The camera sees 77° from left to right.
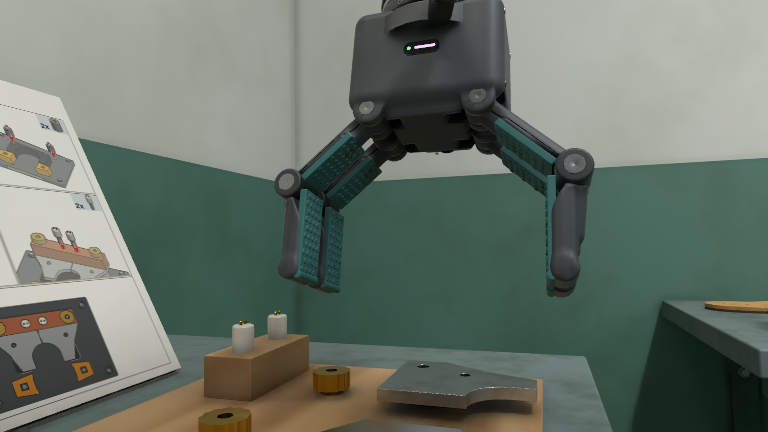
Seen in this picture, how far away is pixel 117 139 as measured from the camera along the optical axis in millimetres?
661

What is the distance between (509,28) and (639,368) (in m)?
0.709

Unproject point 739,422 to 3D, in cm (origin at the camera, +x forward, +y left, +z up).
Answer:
(83.3, -61.2, -35.6)

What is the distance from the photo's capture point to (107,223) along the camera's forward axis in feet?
1.476

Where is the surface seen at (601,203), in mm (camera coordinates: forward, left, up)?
(925, -416, 24)

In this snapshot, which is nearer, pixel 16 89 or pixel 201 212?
pixel 16 89

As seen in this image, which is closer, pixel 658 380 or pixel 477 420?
pixel 477 420

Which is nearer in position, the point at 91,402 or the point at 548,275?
the point at 548,275

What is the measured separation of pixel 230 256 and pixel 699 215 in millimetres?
855

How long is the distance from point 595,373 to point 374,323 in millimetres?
448

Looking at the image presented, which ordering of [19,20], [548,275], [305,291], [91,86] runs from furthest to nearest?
[305,291] > [91,86] > [19,20] > [548,275]

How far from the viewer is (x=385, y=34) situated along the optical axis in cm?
25.5

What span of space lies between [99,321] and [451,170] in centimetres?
75.8

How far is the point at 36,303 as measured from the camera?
34.8cm

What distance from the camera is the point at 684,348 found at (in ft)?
2.858

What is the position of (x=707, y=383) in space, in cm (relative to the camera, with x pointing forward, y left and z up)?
(85.8, -57.4, -29.7)

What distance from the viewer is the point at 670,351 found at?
878 mm

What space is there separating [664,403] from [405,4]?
916 mm

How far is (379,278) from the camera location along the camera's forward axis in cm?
105.7

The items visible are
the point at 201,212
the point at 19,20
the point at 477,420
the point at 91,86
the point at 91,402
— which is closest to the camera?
the point at 477,420

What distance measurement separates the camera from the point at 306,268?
238 millimetres

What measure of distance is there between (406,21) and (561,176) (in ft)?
0.364

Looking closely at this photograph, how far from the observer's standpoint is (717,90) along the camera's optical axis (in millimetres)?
877
